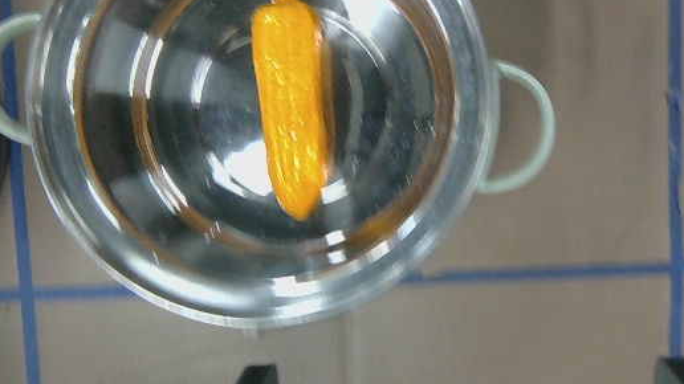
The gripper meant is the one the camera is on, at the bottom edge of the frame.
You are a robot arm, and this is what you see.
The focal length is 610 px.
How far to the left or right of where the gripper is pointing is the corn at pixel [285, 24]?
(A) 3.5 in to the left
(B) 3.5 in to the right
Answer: A
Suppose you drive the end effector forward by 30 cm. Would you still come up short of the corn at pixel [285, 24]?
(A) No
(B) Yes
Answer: A
